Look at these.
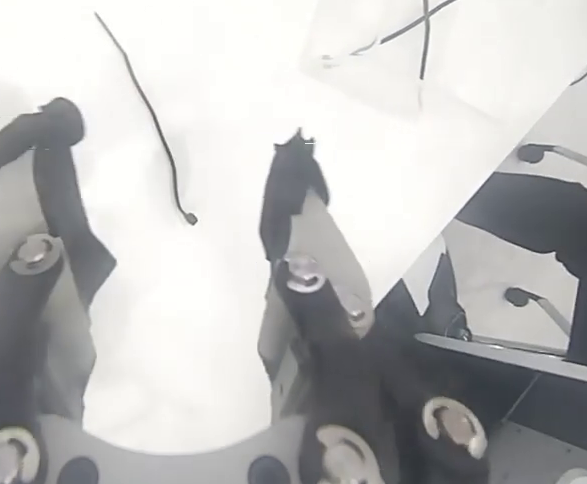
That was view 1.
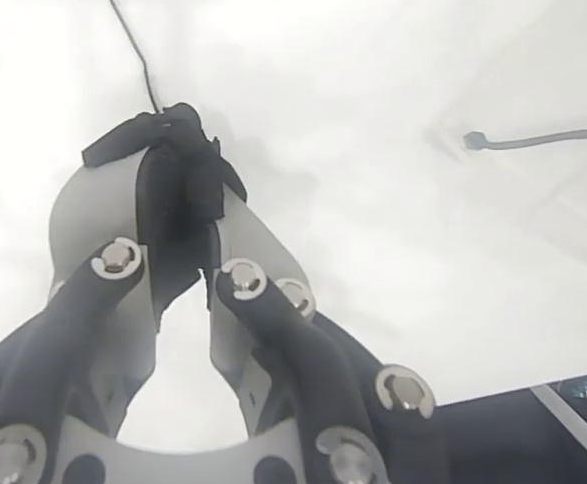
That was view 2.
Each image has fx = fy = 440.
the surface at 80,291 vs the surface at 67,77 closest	The surface at 80,291
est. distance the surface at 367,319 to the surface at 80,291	140 mm
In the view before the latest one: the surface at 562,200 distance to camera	938 mm
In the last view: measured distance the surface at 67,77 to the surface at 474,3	110 mm
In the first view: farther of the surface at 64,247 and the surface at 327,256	The surface at 327,256
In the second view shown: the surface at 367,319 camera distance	198 mm
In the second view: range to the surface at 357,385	85 mm
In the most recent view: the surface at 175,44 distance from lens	110 mm
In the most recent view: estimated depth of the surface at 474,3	120 mm
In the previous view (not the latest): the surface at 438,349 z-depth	743 mm
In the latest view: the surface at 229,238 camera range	98 mm
